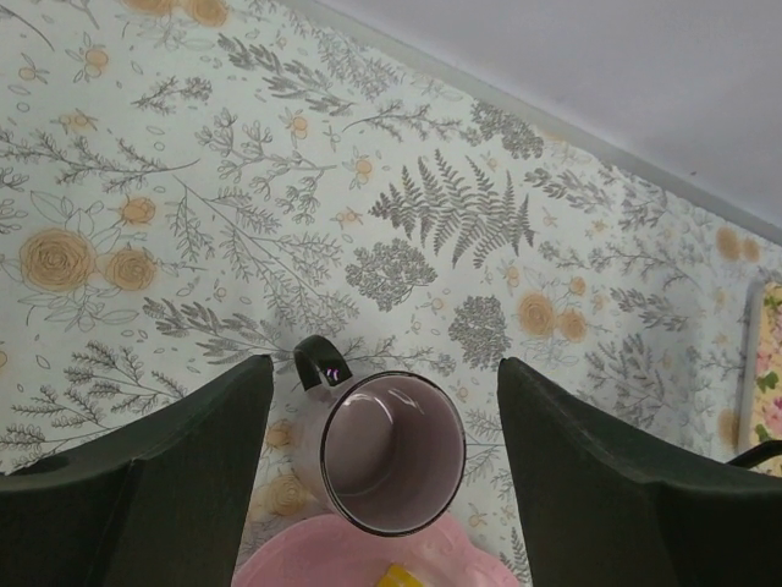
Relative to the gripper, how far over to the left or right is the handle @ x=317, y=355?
1.6 in left

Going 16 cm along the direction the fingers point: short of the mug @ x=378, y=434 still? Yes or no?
No

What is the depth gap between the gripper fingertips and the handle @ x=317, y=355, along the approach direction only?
3.3 in

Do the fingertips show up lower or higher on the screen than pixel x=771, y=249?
Lower

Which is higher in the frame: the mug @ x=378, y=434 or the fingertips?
The fingertips

